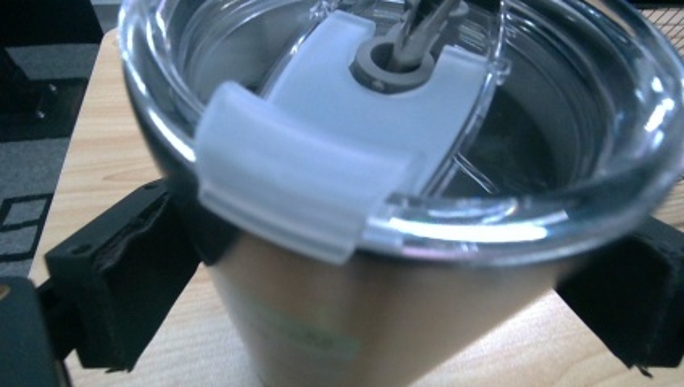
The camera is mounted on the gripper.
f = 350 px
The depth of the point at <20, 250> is 32.7 inches.
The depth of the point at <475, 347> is 7.3 inches.
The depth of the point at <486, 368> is 7.1 inches.
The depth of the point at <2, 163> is 38.3 inches.
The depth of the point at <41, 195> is 36.4 inches.
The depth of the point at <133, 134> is 10.1 inches.
